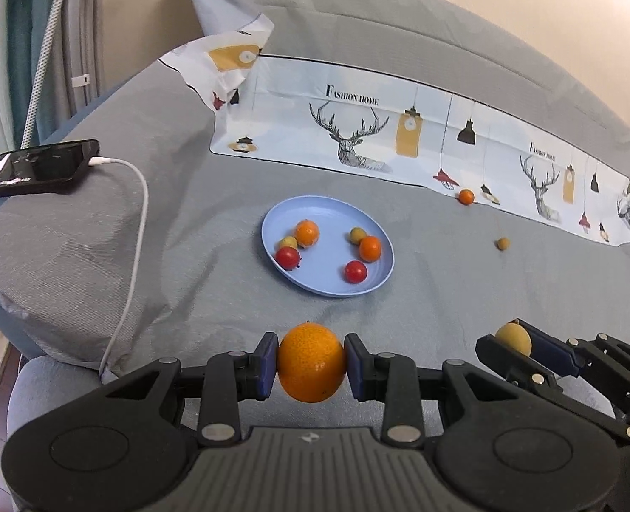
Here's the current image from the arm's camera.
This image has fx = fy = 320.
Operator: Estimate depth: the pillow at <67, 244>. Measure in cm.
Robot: It's 20.1 cm away.
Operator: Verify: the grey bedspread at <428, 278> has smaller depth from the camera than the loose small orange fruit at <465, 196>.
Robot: Yep.
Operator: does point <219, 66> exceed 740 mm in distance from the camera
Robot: Nope.
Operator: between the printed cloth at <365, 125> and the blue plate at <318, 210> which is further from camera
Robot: It would be the printed cloth.
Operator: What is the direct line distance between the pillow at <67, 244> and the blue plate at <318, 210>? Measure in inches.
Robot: About 15.0 in.
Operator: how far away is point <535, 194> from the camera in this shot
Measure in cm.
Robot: Approximately 76.7 cm.
